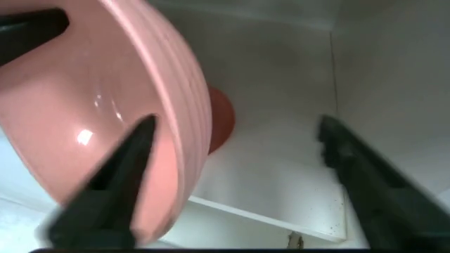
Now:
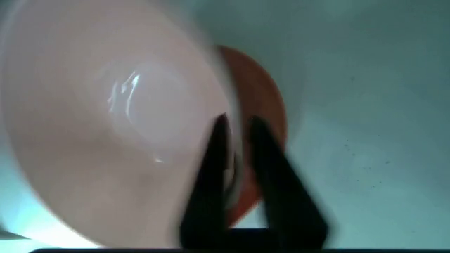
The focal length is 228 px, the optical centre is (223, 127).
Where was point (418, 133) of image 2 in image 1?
[293, 138]
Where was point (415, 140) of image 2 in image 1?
[291, 140]
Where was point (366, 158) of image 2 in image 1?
[271, 145]
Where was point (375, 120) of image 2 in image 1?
[278, 130]
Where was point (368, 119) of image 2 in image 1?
[275, 130]
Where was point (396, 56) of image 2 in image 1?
[292, 108]
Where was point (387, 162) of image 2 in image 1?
[279, 148]
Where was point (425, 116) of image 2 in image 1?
[297, 132]
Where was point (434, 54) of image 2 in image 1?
[307, 111]
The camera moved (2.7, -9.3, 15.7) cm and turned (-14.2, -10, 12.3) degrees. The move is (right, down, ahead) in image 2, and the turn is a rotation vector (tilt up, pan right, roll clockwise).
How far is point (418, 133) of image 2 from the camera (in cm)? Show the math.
Match in image 1: (293, 138)
Lens distortion: small
Without the rotation = (293, 138) rotated by (14.2, 10, -12.3) degrees = (337, 58)
Shift in x = 337 - 418 = -81 px
Pixels from centre = 337 - 223 = 114 px
Depth = (focal length * move right - pixels from centre * move ahead) / shift = (228 * 2.7 - 114 * 15.7) / (-81) = (615.6 - 1789.8) / (-81) = -1174.2 / (-81) = 14.5 cm
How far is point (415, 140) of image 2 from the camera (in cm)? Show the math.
Match in image 1: (291, 140)
Lens distortion: small
Without the rotation = (291, 140) rotated by (14.2, 10, -12.3) degrees = (335, 61)
Shift in x = 335 - 415 = -80 px
Pixels from centre = 335 - 223 = 112 px
Depth = (focal length * move right - pixels from centre * move ahead) / shift = (228 * 2.7 - 112 * 15.7) / (-80) = (615.6 - 1758.4) / (-80) = -1142.8 / (-80) = 14.3 cm
